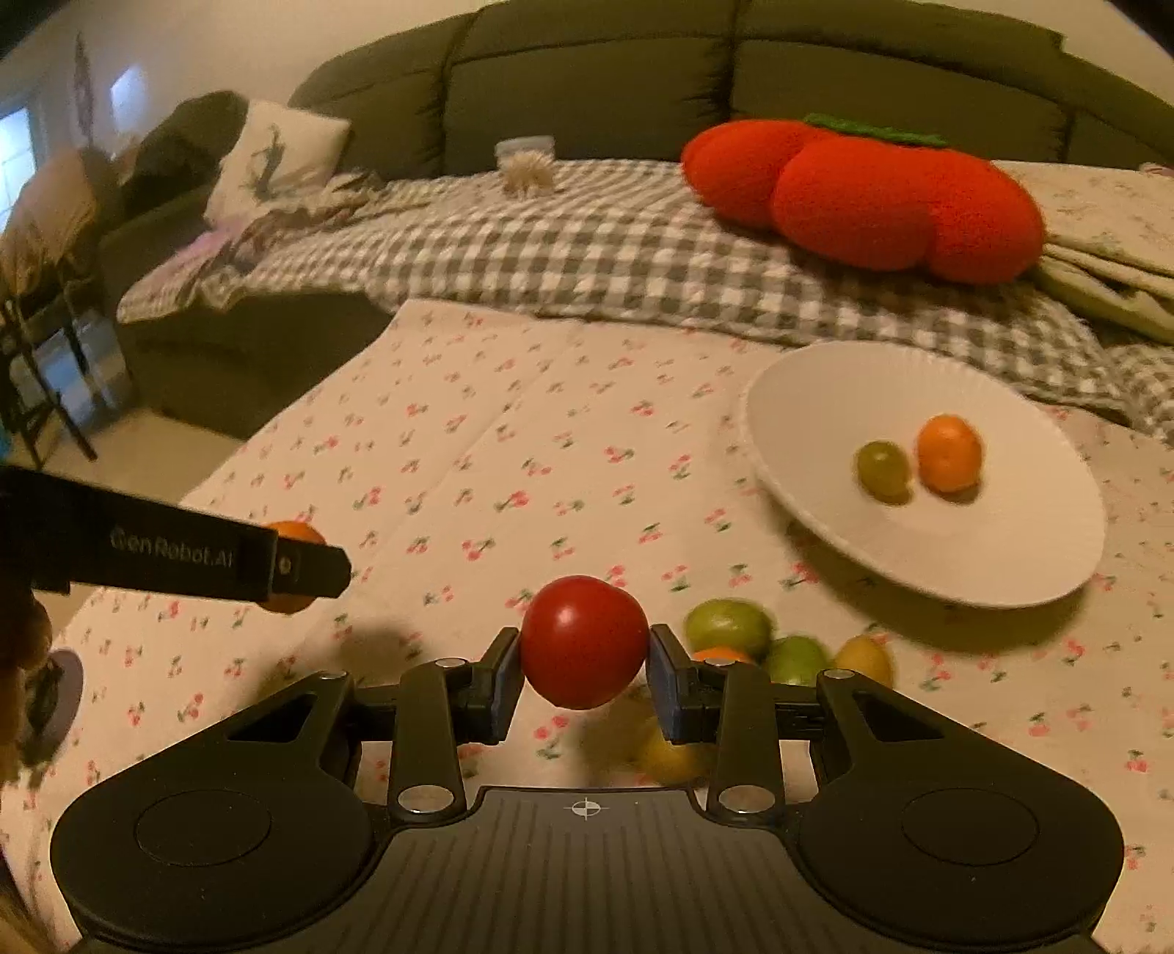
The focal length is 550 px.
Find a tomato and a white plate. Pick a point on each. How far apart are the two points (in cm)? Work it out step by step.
Tomato: pixel (585, 630), depth ≈ 12.1 cm
White plate: pixel (1029, 538), depth ≈ 21.4 cm
Offset in the image plane ≈ 22.7 cm
Depth offset = 21.4 − 12.1 = 9.3 cm
Straight-line distance = √(offset in the image plane² + depth offset²) = √(22.7² + 9.3²) = 24.5 cm
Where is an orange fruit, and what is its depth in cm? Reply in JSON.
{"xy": [947, 442], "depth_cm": 24.7}
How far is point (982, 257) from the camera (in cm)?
31.0
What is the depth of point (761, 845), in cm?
4.8
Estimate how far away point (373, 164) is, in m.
0.950
